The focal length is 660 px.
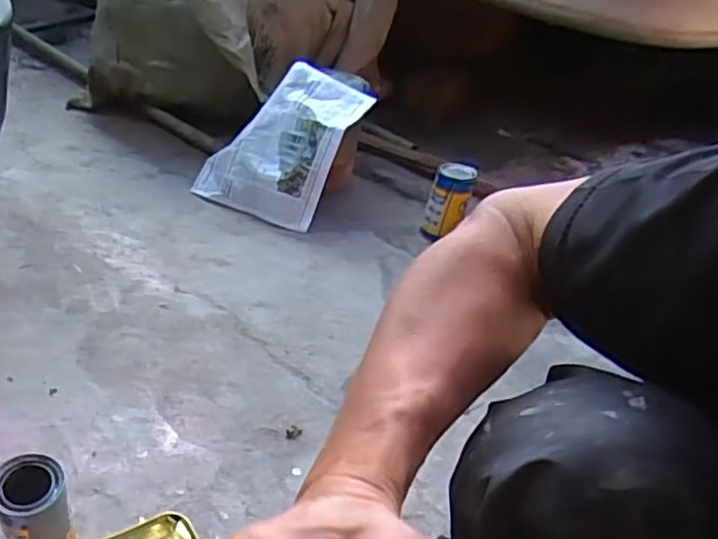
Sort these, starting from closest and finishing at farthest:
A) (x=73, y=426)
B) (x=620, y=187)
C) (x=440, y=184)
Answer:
(x=620, y=187) → (x=73, y=426) → (x=440, y=184)

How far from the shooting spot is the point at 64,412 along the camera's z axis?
31.43 inches

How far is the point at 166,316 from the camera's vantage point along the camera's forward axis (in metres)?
1.01

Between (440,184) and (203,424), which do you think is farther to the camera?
(440,184)

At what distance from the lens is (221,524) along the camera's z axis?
2.313 feet

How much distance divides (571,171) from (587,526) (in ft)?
5.04

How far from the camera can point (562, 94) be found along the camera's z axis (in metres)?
1.99

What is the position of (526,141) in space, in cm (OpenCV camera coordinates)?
(38.5, -30.3, 182.2)

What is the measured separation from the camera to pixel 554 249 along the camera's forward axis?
38.5cm

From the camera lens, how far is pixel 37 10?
6.791ft

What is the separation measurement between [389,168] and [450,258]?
1175 mm

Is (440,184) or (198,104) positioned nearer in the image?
(440,184)

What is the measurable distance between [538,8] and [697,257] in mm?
1453

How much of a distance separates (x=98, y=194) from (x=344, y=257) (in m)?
0.52

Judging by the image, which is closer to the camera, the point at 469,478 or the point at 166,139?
the point at 469,478

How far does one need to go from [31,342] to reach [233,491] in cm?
39.7

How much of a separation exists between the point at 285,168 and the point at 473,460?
99.8 centimetres

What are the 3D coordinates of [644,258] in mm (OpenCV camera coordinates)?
(122, -2, 334)

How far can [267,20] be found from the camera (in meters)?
1.47

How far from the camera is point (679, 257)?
1.058 feet

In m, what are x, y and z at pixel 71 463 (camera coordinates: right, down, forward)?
(-0.354, 0.238, 0.732)

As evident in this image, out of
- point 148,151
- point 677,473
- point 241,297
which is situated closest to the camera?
point 677,473

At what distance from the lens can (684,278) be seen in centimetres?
32.0
